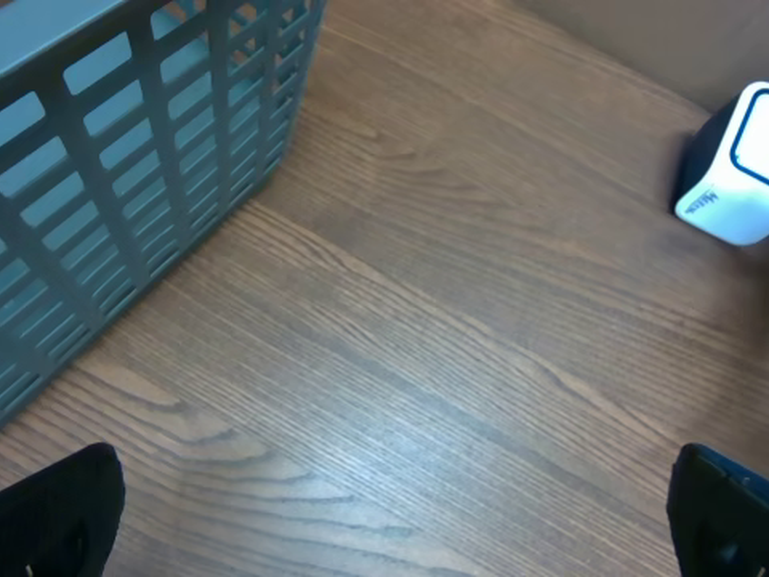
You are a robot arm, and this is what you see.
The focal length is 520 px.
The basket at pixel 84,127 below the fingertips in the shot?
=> No.
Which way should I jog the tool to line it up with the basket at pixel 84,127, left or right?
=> Left, judging by the image.
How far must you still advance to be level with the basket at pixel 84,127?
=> Roughly 12.1 centimeters.
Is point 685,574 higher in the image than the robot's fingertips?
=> No.
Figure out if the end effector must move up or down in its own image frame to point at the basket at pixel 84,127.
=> It has to go up to point at the basket at pixel 84,127.
